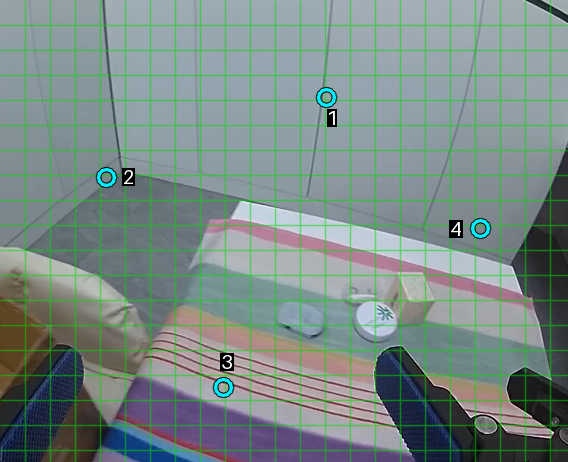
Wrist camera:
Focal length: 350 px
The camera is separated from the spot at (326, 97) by 1103 millimeters.
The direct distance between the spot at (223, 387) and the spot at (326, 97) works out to 1000 millimeters.
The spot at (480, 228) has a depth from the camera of 1194 millimeters.
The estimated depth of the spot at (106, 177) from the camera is 1429 millimeters.
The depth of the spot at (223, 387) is 336 millimeters.
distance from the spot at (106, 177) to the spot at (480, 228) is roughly 1596 millimeters
